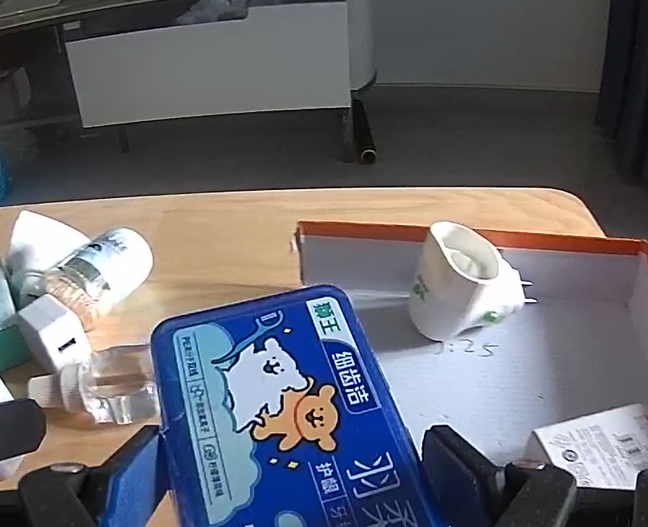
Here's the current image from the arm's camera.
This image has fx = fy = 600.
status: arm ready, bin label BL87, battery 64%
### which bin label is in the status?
BL87

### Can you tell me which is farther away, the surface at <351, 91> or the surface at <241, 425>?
the surface at <351, 91>

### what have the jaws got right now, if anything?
a blue box with cartoon animals

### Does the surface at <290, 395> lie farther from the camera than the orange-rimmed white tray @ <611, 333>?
no

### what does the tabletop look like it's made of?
light wood or wood laminate

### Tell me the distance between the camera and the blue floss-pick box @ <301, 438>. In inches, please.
4.8 inches

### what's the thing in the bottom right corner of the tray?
a small white box with a barcode

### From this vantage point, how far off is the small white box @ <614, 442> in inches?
9.1 inches

